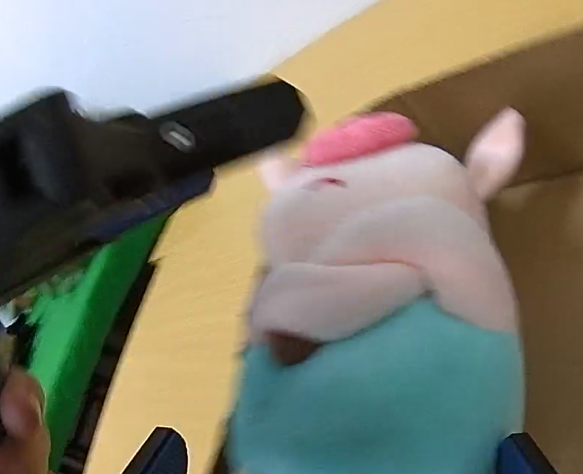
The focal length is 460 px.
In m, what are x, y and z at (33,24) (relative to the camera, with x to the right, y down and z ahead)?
(-0.564, -0.480, 0.800)

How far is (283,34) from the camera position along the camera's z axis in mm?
732

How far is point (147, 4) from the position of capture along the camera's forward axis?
0.732m

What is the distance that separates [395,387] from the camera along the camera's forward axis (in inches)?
4.45

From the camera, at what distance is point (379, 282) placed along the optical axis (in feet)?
0.401

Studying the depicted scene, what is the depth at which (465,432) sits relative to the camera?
0.352 feet

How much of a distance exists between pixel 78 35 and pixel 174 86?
246 millimetres

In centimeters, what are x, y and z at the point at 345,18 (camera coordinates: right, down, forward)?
(7.8, -35.7, 67.4)

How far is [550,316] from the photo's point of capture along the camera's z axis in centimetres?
19.9

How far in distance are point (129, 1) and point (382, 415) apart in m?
0.855

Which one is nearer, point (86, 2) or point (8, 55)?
point (86, 2)

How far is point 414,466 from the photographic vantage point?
0.347 ft

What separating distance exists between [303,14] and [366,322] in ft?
2.271

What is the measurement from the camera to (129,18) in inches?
30.09

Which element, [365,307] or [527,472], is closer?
[527,472]

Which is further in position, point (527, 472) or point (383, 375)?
point (383, 375)

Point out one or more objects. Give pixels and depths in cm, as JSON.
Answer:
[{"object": "pig", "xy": [380, 359], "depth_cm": 11.6}]

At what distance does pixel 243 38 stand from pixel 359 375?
0.760 metres
